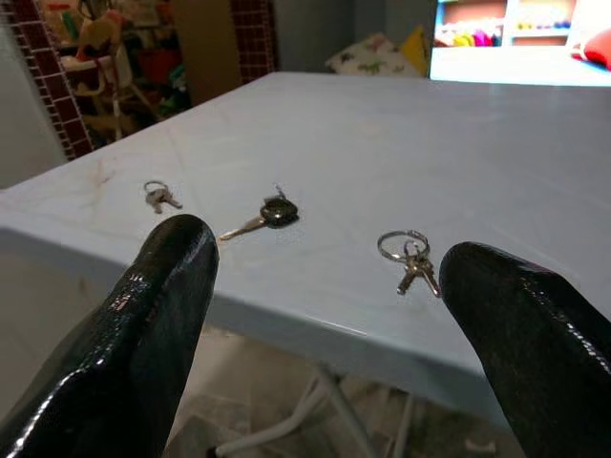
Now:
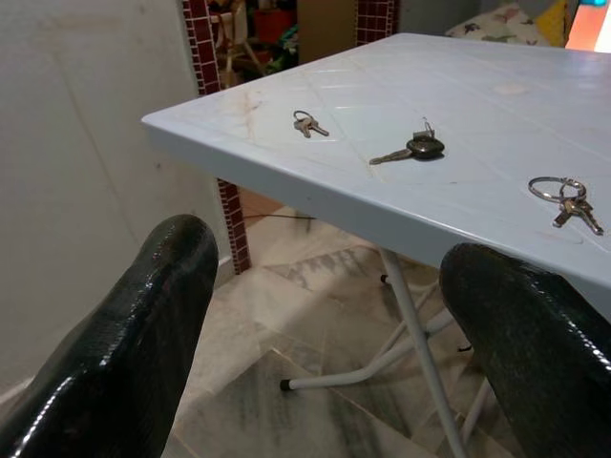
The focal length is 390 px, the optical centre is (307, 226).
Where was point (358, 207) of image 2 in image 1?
hidden
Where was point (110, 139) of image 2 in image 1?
out of view
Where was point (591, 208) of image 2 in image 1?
[432, 266]
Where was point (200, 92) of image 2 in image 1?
[67, 152]
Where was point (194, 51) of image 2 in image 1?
[51, 110]
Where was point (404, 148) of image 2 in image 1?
[257, 215]
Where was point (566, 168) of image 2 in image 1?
[414, 220]
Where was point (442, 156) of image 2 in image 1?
[297, 218]
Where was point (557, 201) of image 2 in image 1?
[404, 261]
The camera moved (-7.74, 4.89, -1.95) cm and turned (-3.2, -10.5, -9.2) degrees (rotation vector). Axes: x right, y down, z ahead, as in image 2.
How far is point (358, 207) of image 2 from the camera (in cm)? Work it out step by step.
In image 1: hidden, so can't triangulate
Estimated depth ≈ 35.1 cm
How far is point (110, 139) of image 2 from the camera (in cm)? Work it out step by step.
In image 1: out of view, so can't triangulate
Estimated depth ≈ 91.7 cm
